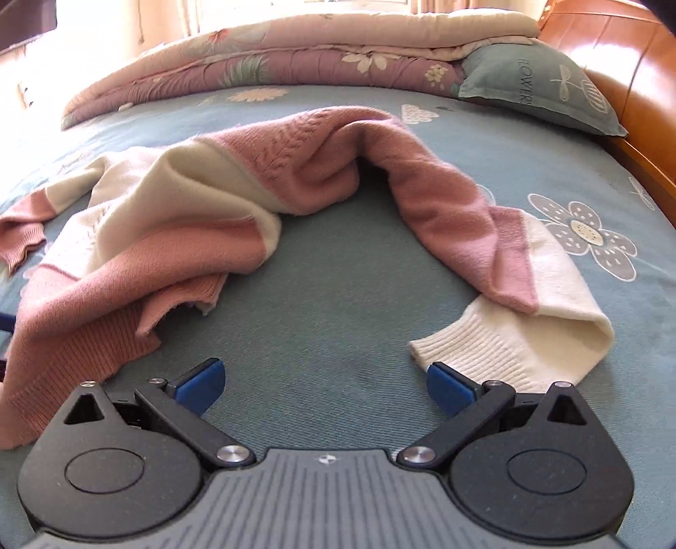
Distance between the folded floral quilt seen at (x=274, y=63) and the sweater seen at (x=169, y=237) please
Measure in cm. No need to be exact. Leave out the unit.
78
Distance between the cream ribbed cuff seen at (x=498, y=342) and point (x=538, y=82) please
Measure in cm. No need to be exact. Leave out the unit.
67
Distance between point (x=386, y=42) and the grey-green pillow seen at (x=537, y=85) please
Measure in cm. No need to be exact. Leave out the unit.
40
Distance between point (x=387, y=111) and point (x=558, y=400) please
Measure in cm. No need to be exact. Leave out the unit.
56
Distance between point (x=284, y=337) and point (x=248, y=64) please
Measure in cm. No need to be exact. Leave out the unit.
87
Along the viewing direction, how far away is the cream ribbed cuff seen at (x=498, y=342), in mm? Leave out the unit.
164
